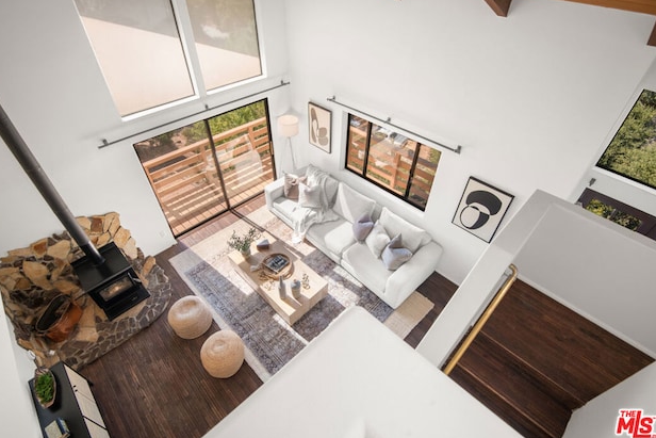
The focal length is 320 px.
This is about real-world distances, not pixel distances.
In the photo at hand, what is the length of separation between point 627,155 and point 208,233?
19.1ft

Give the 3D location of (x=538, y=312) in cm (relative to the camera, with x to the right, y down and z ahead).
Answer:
(138, 62, 212)

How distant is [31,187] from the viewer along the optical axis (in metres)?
3.47

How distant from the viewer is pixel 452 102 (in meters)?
3.65

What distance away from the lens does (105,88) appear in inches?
142

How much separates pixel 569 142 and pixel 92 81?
493 centimetres

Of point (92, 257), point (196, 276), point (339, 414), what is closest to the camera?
point (339, 414)

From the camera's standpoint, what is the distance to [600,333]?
1980 millimetres

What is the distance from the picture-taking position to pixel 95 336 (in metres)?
4.00

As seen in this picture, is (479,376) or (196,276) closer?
(479,376)

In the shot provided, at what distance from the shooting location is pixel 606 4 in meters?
2.37

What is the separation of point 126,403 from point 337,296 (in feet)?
9.03

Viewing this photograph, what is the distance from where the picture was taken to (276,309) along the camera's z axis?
4.34 metres

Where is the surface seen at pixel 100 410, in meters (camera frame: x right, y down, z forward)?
(-2.49, 2.10, 3.50)

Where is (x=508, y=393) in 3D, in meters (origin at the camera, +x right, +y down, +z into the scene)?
(1.04, 1.00, 1.86)

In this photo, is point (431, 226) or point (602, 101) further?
point (431, 226)

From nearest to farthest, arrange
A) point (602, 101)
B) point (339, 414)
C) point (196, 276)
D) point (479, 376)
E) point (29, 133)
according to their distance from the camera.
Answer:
point (339, 414), point (479, 376), point (602, 101), point (29, 133), point (196, 276)

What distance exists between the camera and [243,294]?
460cm

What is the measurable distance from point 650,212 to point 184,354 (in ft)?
18.7

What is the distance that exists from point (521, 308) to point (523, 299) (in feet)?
0.21

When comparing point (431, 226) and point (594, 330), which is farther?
point (431, 226)

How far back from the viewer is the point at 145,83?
405cm

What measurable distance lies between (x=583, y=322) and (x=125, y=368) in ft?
15.1
